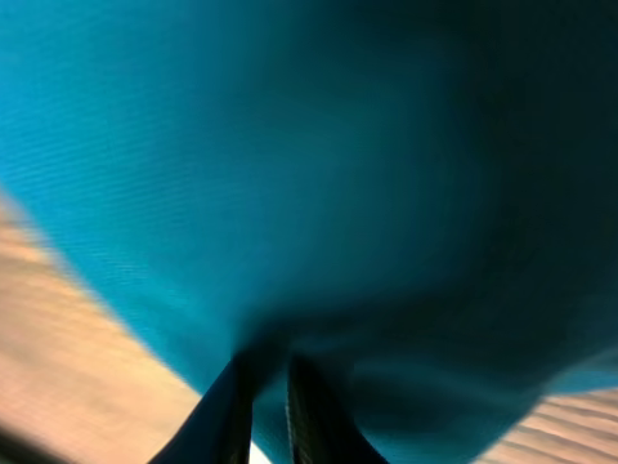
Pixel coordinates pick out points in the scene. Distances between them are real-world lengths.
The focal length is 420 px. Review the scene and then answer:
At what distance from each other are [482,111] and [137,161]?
0.102 meters

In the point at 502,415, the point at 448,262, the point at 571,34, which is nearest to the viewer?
the point at 571,34

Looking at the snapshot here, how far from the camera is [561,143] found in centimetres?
10.5

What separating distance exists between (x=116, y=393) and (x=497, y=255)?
0.209 m

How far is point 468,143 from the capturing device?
0.354 feet

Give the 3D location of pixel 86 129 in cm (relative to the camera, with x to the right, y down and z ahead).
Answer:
(-7.5, -3.5, 13.4)

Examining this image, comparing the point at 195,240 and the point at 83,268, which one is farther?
the point at 83,268

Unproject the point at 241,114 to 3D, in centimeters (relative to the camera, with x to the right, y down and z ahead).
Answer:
(-1.9, -3.3, 11.6)

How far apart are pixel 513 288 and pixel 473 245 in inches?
0.68

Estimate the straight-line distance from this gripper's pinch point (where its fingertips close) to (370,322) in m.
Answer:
0.045

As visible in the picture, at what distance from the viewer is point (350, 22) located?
0.333 ft

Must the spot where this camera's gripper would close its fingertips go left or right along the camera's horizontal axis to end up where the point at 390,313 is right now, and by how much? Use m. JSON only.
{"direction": "right", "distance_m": 0.034}

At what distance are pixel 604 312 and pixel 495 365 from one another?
1.28 inches

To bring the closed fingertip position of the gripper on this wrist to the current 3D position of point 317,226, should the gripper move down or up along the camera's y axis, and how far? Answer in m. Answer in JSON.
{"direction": "up", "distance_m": 0.036}

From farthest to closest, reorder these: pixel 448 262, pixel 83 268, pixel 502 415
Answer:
pixel 83 268 > pixel 502 415 > pixel 448 262

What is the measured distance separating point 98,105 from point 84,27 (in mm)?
23

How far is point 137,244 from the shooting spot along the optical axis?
149 mm

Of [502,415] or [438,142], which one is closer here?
[438,142]

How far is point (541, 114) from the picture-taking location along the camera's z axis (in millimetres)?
103

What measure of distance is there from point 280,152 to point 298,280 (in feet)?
0.131

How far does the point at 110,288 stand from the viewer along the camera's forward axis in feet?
0.574

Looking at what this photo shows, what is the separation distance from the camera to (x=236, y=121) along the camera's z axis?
11.7cm

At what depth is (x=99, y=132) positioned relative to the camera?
0.133 meters

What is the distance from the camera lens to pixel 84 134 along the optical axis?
0.445 ft

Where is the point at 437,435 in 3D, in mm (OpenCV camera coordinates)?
(43, 68, 144)

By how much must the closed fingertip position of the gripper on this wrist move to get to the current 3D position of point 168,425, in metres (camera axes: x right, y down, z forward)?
(-0.067, 0.072, 0.127)

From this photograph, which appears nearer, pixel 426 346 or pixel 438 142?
pixel 438 142
